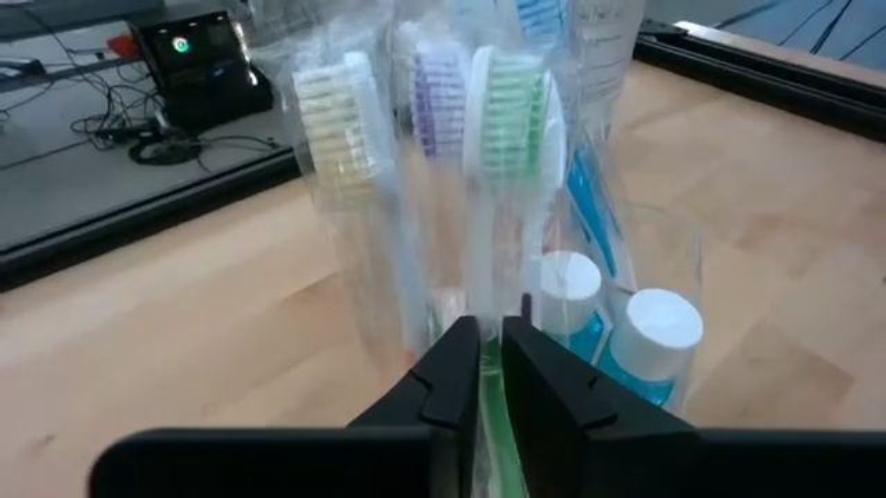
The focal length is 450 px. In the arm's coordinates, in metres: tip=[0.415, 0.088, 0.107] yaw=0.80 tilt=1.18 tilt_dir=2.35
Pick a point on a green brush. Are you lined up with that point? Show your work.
Green brush: at (511, 103)
Spot straight below the gripper: (488, 331)
Error right in the image ≈ 0.002 m
Error up in the image ≈ 0.027 m
Image right, in the arm's axes = (cos(yaw), sin(yaw)) = (cos(0.80), sin(0.80)) = (0.697, 0.717)
Image up, in the arm's axes = (-sin(yaw), cos(yaw)) = (-0.717, 0.697)
Move = error right · image right + error up · image up = 0.002 · (0.697, 0.717) + 0.027 · (-0.717, 0.697) = (-0.018, 0.020) m
Target = tip + move = (0.415, 0.088) + (-0.018, 0.020) = (0.397, 0.108) m
Distance to move = √((-0.018)² + 0.020²) = 0.027 m
Lined up (within 0.02 m)? 0.027 ≥ 0.02, so no
